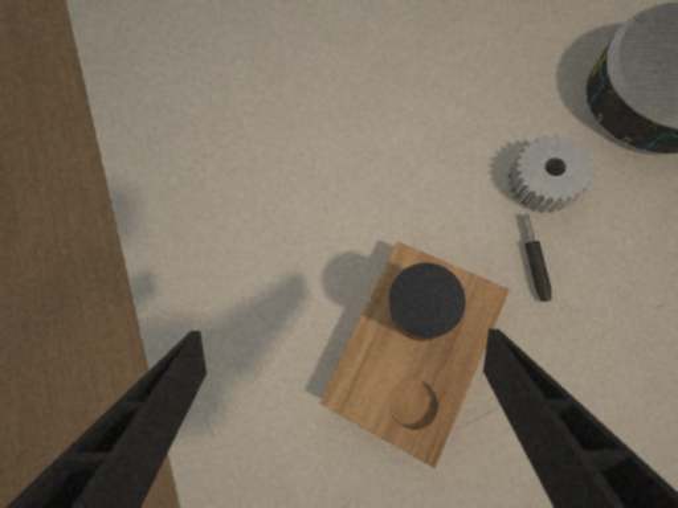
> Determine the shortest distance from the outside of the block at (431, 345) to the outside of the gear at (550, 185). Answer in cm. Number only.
5.7
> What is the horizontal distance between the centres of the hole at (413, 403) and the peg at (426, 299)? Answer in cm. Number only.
5.0
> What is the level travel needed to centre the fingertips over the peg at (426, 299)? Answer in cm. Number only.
3.7
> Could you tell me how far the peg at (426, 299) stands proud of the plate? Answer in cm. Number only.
4.6
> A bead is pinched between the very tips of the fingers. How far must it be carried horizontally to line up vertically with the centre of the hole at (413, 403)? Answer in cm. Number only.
3.5
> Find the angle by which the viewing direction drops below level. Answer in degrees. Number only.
74
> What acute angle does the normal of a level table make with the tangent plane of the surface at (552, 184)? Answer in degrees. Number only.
90
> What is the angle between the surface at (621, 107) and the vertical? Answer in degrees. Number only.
1
